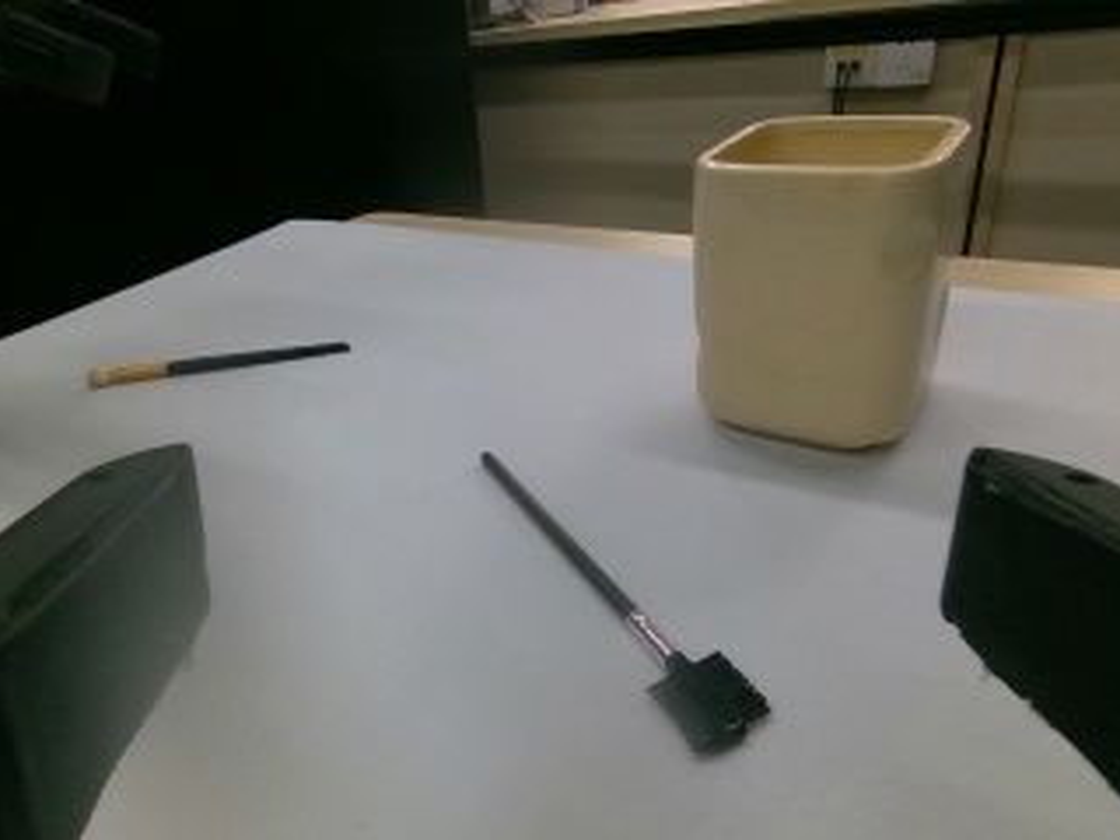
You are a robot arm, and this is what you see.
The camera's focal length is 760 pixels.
the cup tip-to-tip length ... 0.134 m.
distance from the cup at <827, 190> to the brush at <708, 694> ... 0.161 m.
depth to the cup ... 0.243 m.
the brush at <708, 694> depth value ... 0.205 m.
